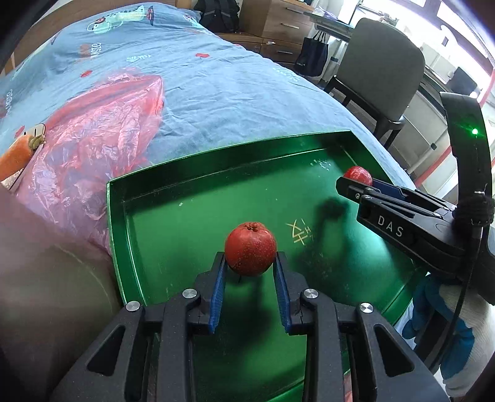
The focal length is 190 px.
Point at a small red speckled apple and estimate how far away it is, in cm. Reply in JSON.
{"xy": [250, 245], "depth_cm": 10.1}
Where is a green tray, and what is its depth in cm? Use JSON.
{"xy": [172, 214], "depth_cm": 15.9}
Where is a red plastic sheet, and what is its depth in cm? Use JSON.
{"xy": [100, 134], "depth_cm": 16.2}
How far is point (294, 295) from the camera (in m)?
0.076
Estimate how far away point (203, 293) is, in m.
0.078
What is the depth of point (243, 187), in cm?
18.4
